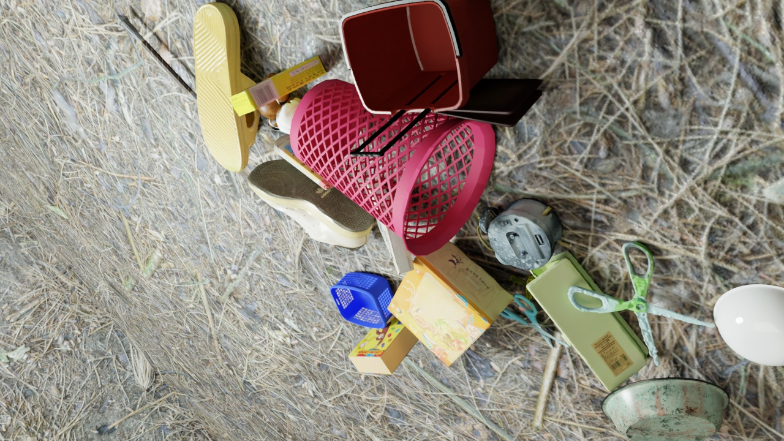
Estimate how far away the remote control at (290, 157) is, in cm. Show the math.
Edge pixels: (279, 137), (325, 189)
Physical span across the view ≈ 11.6 cm
Span in pixels = √((325 - 279)² + (189 - 137)²) = 69 px
Focal length ≈ 560 px
Distance from the camera = focal length × physical span / span in pixels = 560 × 11.6 / 69 = 94.1 cm
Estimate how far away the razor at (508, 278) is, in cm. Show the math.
Edge pixels: (476, 261), (534, 301)
Physical span across the view ≈ 10.5 cm
Span in pixels = √((534 - 476)² + (301 - 261)²) = 70 px
Distance from the camera = focal length × physical span / span in pixels = 560 × 10.5 / 70 = 84.0 cm
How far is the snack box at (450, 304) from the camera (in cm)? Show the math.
Edge pixels: (415, 258), (489, 326)
Physical span across the view ≈ 15.9 cm
Span in pixels = √((489 - 415)² + (326 - 258)²) = 100 px
Distance from the camera = focal length × physical span / span in pixels = 560 × 15.9 / 100 = 89.0 cm
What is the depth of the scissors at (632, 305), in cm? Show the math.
Edge pixels: (630, 241), (705, 326)
Physical span across the view ≈ 14.1 cm
Span in pixels = √((705 - 630)² + (326 - 241)²) = 113 px
Distance from the camera = focal length × physical span / span in pixels = 560 × 14.1 / 113 = 69.9 cm
